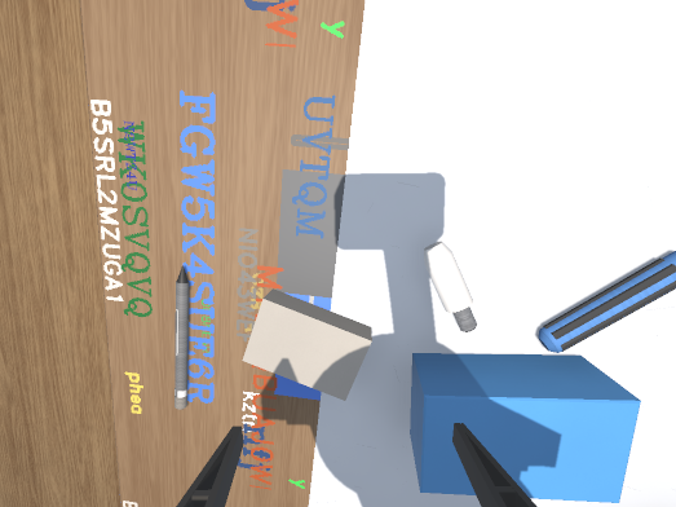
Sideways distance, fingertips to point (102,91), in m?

Left: 0.12 m

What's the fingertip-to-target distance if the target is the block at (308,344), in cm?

8 cm

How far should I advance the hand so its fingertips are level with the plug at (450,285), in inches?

3 in

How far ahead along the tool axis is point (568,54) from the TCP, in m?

0.09 m

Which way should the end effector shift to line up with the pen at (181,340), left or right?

Left

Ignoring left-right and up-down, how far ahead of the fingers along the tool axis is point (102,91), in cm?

12 cm

